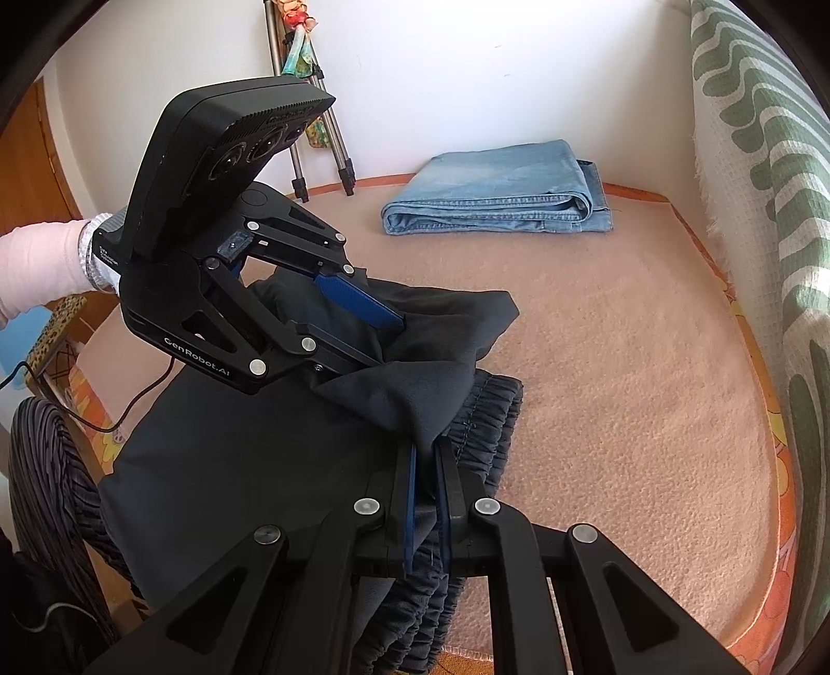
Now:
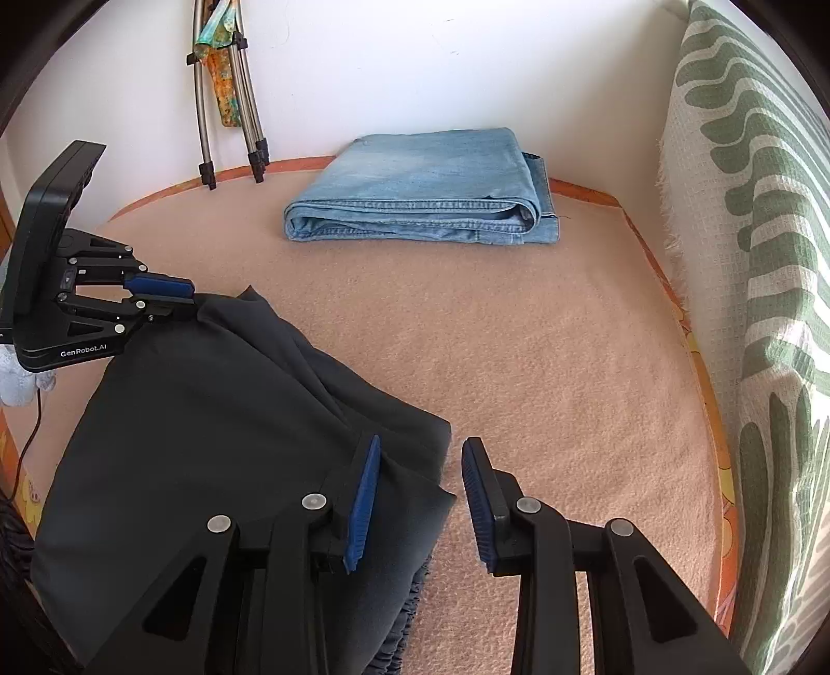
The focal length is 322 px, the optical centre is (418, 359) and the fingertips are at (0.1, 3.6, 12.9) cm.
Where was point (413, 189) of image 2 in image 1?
[489, 191]
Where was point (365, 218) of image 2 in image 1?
[451, 213]
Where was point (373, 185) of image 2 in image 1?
[455, 189]
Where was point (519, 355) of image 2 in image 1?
[581, 308]
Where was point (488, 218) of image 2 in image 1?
[550, 210]
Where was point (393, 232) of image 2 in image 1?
[475, 225]
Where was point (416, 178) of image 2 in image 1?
[491, 183]
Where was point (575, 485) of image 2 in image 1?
[632, 402]
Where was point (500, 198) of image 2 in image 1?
[558, 192]
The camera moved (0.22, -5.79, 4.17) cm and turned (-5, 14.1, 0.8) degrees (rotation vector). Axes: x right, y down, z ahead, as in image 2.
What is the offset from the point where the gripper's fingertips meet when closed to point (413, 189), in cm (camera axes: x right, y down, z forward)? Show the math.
Same point in image 1: (489, 191)
Lens distortion: too large to triangulate
Depth ≈ 26.5 cm
Right of the camera ≈ -0.5 cm
Down from the camera ≈ -15.6 cm
Offset = (right, down, depth) - fingertips = (-0.5, -15.6, 26.5) - (0.1, 3.6, 12.9) = (-0.6, -19.2, 13.6) cm
Between the fingers? no
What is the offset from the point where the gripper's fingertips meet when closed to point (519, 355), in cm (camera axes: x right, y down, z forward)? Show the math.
Same point in image 1: (581, 308)
Lens distortion: too large to triangulate
Depth ≈ 19.7 cm
Right of the camera ≈ 6.4 cm
Down from the camera ≈ -0.2 cm
Offset = (right, down, depth) - fingertips = (6.4, -0.2, 19.7) - (0.1, 3.6, 12.9) = (6.3, -3.8, 6.8) cm
Between the fingers? no
